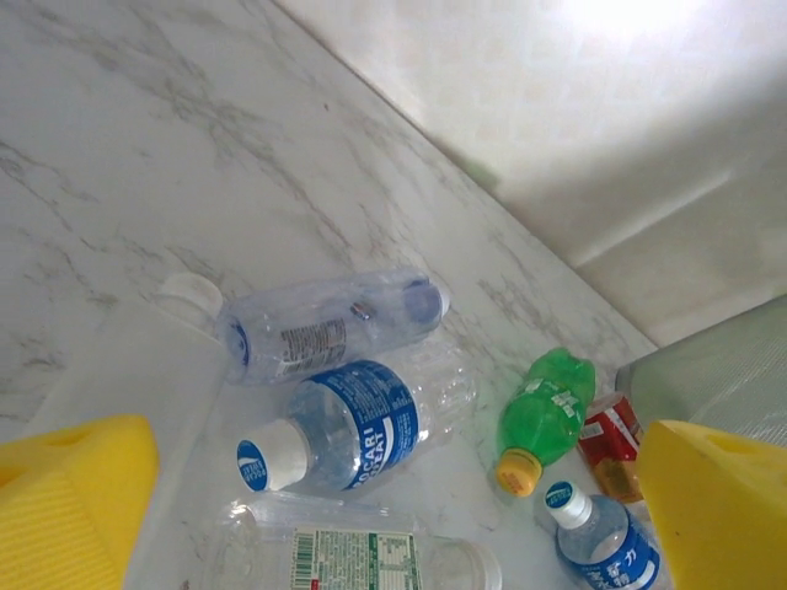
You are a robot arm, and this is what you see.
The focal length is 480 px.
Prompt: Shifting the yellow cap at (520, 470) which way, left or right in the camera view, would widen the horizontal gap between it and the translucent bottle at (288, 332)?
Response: right

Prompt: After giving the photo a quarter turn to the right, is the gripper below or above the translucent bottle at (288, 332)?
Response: below

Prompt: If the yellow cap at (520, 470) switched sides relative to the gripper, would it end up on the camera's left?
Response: yes

